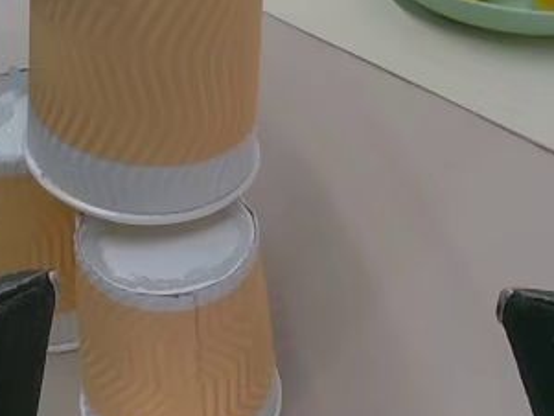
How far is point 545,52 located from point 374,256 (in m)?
0.210

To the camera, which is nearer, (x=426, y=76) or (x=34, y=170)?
(x=34, y=170)

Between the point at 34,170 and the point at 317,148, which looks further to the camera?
the point at 317,148

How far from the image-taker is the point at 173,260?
196 mm

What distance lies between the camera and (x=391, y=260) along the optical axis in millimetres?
309

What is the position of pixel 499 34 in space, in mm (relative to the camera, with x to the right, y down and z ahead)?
(135, -105, 461)

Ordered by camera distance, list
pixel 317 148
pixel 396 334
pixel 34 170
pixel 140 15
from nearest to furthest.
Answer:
pixel 140 15
pixel 34 170
pixel 396 334
pixel 317 148

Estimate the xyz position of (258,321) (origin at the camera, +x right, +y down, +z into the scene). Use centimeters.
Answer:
(-0.6, 3.4, 21.9)

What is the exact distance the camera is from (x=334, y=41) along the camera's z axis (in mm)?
451

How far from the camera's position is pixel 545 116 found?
39.6 cm

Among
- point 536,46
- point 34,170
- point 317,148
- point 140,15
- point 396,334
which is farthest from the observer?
point 536,46

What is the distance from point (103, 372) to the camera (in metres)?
0.214

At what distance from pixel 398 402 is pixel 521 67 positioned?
25.1 cm

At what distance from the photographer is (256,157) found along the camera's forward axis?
0.212 meters

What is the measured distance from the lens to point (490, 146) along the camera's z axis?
1.230 feet

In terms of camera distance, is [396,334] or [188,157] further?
[396,334]

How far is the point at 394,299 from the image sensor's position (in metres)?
0.293

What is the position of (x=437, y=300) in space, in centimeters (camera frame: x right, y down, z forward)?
(6.3, 3.7, 29.3)

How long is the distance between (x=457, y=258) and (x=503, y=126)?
10.9cm

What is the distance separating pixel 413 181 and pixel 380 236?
44 mm

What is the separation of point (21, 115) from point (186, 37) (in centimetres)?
9.1

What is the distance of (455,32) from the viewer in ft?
1.512

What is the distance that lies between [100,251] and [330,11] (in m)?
0.323
